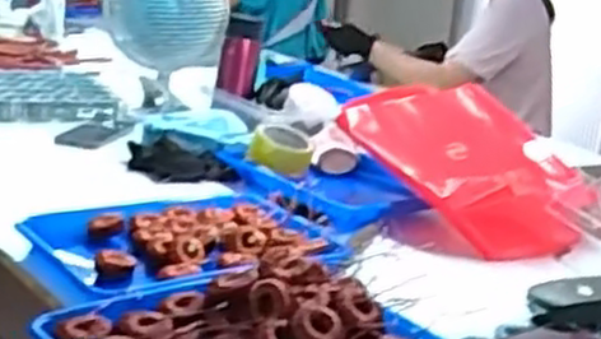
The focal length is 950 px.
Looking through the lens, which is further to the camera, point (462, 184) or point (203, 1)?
point (203, 1)

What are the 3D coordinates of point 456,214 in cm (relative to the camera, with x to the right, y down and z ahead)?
(20.2, 5.9, 122.6)

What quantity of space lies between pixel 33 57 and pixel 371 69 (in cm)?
78.6

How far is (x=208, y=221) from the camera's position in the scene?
118.6cm

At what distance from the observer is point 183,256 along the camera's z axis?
1.071 m

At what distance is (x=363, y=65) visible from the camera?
234.3cm

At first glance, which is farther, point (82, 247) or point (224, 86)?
point (224, 86)

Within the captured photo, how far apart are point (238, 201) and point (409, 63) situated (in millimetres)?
1078

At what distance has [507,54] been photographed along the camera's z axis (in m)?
2.165

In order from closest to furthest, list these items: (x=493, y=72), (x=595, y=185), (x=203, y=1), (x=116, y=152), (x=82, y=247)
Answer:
(x=82, y=247), (x=595, y=185), (x=116, y=152), (x=203, y=1), (x=493, y=72)

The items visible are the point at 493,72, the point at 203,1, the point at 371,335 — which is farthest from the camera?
the point at 493,72

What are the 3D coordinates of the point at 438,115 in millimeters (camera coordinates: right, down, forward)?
(207, -81, 1418)

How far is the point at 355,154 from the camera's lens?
1483 mm

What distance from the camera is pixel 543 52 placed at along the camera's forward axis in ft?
7.007

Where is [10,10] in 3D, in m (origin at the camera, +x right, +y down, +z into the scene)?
(-0.740, -0.407, 2.486)

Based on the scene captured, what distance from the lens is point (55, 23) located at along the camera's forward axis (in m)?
2.494

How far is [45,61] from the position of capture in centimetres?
219.8

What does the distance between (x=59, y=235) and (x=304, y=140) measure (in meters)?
0.452

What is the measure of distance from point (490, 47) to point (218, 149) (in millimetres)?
947

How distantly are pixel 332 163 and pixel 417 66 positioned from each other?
2.694 feet

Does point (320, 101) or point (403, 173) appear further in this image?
point (320, 101)

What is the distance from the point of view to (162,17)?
1.717 m

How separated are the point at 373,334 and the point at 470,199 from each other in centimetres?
38.1
